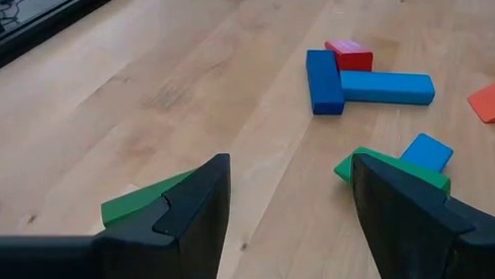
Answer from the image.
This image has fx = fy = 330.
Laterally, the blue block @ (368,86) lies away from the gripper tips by 8.1 centimeters to the right.
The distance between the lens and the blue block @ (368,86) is 27.1 centimeters.
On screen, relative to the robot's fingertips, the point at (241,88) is higher.
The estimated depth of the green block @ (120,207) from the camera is 18.8 centimeters.
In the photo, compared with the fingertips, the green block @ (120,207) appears lower.
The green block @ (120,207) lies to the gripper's left.
